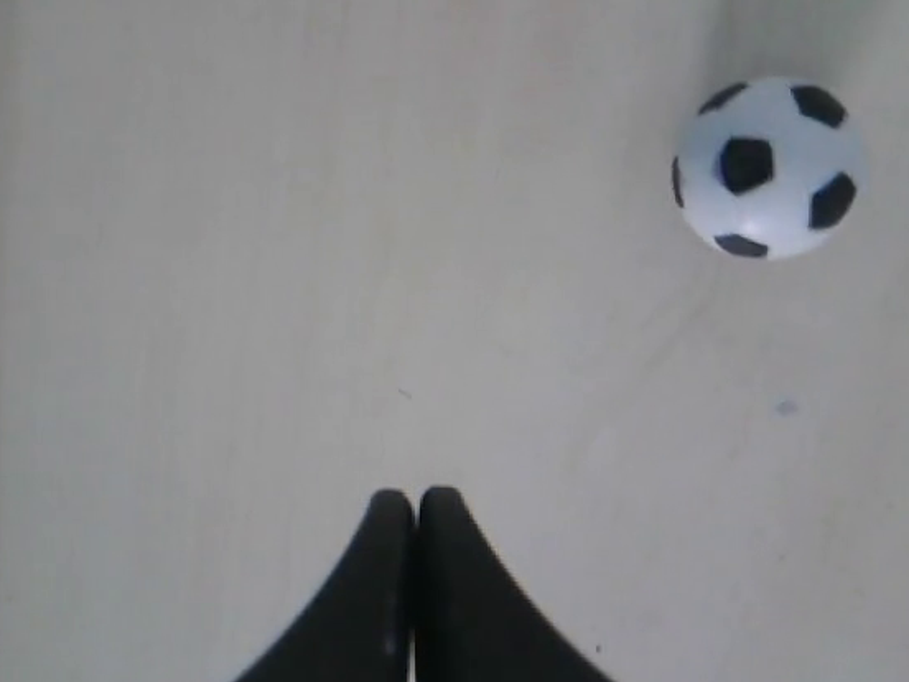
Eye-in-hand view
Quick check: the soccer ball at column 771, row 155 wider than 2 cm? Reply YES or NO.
YES.

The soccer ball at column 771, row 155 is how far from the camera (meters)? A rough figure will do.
It's 0.14 m away.

